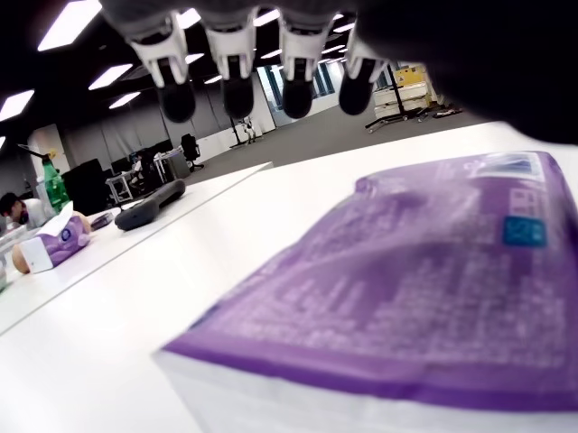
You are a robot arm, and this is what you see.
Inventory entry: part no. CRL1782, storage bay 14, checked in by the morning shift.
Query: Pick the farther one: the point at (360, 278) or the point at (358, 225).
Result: That's the point at (358, 225).
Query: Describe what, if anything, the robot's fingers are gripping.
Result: The fingers at the top of the view don't appear to be gripping anything.
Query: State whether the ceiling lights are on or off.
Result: They are on.
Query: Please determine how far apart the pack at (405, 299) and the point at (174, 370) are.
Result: ~56 mm
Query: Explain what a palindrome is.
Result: A palindrome is a word or phrase that reads the same forwards and backwards, such as "level".
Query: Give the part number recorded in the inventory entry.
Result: CRL1782
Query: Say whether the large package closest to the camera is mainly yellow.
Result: No, it isn't.
